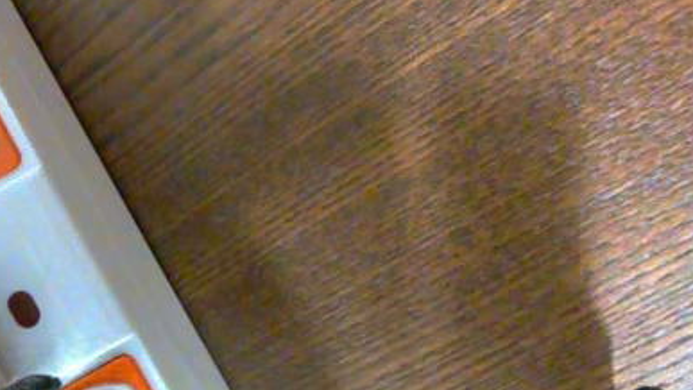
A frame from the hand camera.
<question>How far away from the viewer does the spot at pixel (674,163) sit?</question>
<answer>Maybe 0.098 meters.</answer>
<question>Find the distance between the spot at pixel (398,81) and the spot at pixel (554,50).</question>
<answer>Estimated: 0.028 meters.</answer>
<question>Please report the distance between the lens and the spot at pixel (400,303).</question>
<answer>Somewhere near 0.112 meters.</answer>
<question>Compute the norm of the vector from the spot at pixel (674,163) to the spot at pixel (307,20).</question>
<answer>Close to 0.071 meters.</answer>
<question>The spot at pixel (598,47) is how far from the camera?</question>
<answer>It's 0.099 meters away.</answer>
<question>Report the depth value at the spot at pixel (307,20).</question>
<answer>It's roughly 0.112 meters from the lens.</answer>
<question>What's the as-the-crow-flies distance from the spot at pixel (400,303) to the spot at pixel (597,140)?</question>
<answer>Estimated: 0.046 meters.</answer>
